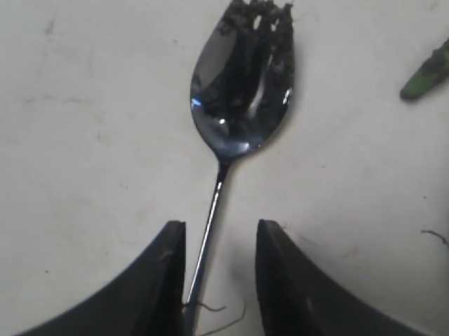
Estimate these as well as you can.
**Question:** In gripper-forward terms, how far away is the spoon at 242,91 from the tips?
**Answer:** ~3cm

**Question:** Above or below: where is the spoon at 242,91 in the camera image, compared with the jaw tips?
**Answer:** above

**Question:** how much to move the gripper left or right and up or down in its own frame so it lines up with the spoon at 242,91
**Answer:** right: 1cm / up: 5cm

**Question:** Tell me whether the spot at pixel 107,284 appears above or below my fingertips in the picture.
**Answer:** below

